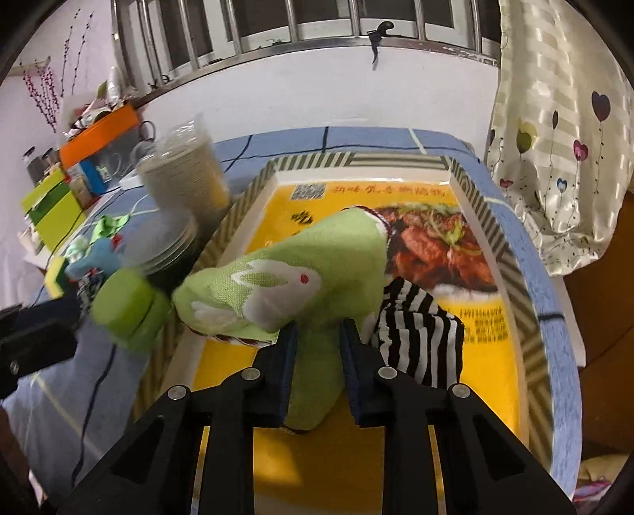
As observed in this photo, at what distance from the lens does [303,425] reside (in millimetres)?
106

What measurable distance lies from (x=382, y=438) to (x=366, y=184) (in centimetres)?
24.9

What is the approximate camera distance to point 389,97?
0.432 metres

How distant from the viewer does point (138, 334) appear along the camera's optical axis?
4.96 inches

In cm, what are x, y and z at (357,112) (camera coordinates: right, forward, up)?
(9.6, 47.6, 35.3)

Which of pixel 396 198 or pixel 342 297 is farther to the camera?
pixel 396 198

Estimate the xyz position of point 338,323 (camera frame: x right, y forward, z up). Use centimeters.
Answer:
(1.1, 11.3, -2.7)

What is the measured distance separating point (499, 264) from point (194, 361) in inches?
9.29

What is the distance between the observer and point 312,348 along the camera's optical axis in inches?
4.36

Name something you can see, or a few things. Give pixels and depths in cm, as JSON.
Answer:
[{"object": "yellow tray", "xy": [491, 349], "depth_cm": 12.0}, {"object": "black-and-white striped sock", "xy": [420, 345], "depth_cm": 10.4}]

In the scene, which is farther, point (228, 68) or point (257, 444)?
point (228, 68)

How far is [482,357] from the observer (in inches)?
4.65

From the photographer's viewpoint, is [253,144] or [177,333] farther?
[253,144]

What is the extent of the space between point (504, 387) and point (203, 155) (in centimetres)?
27.3

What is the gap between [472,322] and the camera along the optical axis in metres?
0.136

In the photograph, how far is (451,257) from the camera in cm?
17.6

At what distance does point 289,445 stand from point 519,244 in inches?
10.04

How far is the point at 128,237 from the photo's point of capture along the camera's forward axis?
281 millimetres
